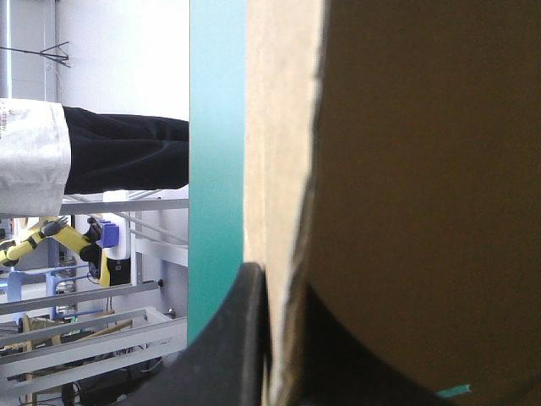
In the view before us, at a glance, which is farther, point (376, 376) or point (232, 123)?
point (232, 123)

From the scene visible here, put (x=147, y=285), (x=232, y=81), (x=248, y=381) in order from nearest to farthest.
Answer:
(x=248, y=381)
(x=232, y=81)
(x=147, y=285)

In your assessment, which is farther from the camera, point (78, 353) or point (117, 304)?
point (117, 304)

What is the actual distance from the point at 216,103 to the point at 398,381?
455 mm

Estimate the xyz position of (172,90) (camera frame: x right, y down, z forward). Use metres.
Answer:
(-0.542, -0.525, 2.407)

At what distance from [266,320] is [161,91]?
2.58 meters

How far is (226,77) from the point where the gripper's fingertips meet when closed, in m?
0.39

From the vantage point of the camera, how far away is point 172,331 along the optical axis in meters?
2.06

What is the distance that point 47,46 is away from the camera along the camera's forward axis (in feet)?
13.27

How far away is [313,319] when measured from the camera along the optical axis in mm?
85

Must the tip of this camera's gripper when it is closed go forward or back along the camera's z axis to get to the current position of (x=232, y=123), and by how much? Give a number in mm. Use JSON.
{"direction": "forward", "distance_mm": 346}

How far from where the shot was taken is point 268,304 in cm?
10.0

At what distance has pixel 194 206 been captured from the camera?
21.32 inches

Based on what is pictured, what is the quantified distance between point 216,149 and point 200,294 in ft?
0.62

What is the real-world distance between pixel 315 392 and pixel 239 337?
22mm

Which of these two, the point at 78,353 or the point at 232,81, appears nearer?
the point at 232,81

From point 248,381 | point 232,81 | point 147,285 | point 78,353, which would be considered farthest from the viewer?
point 147,285

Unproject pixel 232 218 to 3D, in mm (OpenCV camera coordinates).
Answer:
(-39, 41, 469)

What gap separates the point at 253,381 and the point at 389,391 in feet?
0.07

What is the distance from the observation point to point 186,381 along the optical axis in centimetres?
6.5

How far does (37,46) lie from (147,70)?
2004 millimetres

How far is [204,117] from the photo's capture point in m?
0.52

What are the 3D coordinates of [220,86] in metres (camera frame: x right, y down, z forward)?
(-0.055, -0.111, 0.486)

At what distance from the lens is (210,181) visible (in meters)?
0.51

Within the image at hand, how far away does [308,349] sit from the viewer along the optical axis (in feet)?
0.24

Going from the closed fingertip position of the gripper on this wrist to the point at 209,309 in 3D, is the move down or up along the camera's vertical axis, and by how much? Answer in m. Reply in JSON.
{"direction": "down", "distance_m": 0.126}

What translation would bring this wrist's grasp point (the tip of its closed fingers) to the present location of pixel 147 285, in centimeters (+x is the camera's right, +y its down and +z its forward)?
(-79.6, 65.6, 266.9)
